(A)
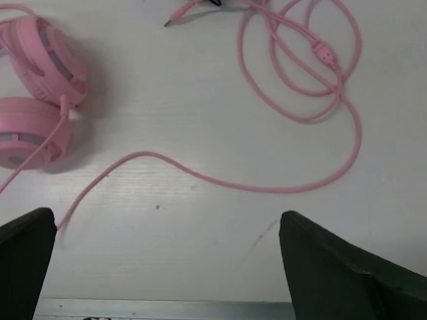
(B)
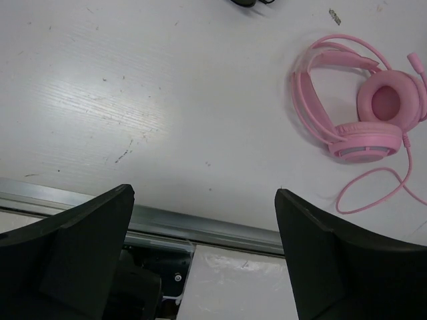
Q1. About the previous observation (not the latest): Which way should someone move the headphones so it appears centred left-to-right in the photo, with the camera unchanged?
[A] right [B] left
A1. A

